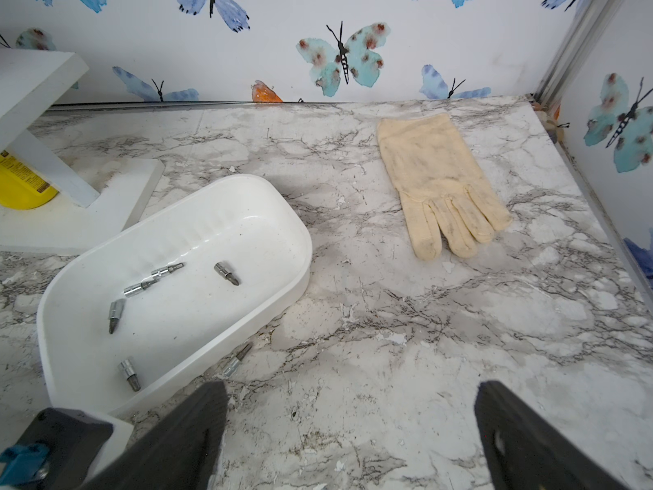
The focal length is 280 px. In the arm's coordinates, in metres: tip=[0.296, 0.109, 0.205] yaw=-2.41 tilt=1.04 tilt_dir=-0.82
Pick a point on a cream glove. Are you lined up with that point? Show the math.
Cream glove: pixel (438, 179)
Spot straight below the gripper: (350, 421)
Gap right in the picture: about 0.126 m
Gap up in the picture: about 0.274 m
Picture right, in the arm's axes = (cos(yaw), sin(yaw)) = (cos(-2.41), sin(-2.41)) = (-0.744, -0.668)
Picture up, in the arm's axes = (-sin(yaw), cos(yaw)) = (0.668, -0.744)
Move = gap right * picture right + gap up * picture up = 0.126 * (-0.744, -0.668) + 0.274 * (0.668, -0.744) = (0.089, -0.288) m
New position = tip + move = (0.296, 0.109) + (0.089, -0.288) = (0.385, -0.179) m
Distance to move = sqrt(0.089^2 + (-0.288)^2) = 0.301 m
Lined up (within 0.02 m)? 0.301 >= 0.02, so no
